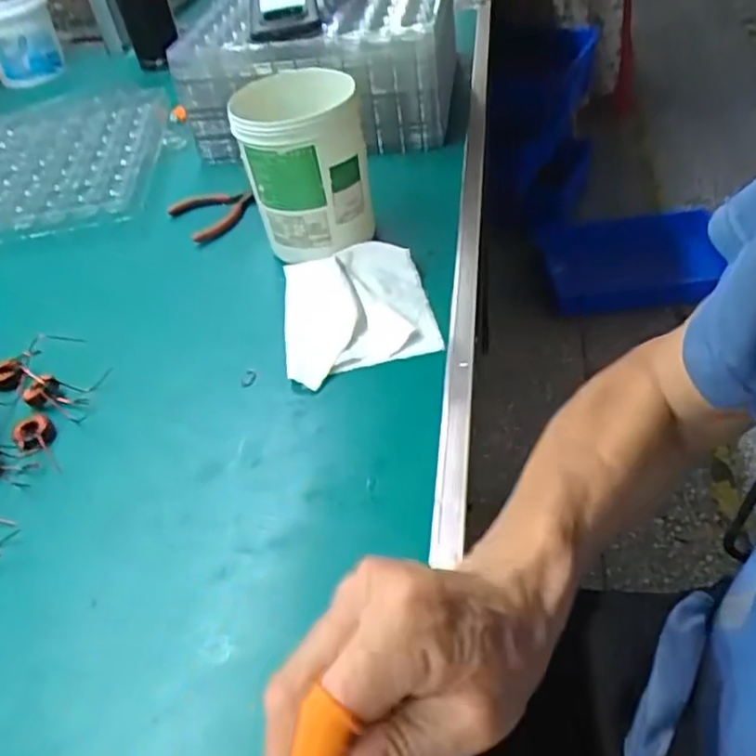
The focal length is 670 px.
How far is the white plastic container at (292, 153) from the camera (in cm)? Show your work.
Opposite edges: (286, 70), (323, 257)
Physical span ~ 17.0 cm
Apparent span = sqrt((323 - 286)**2 + (257 - 70)**2) = 191 px
Distance = focal length * physical span / apparent span = 670 * 17.0 / 191 = 59.6 cm
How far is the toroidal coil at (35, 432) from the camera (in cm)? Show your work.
Opposite edges: (12, 432), (57, 432)
Physical span ~ 3.4 cm
Apparent span = 57 - 12 = 45 px
Distance = focal length * physical span / apparent span = 670 * 3.4 / 45 = 50.6 cm
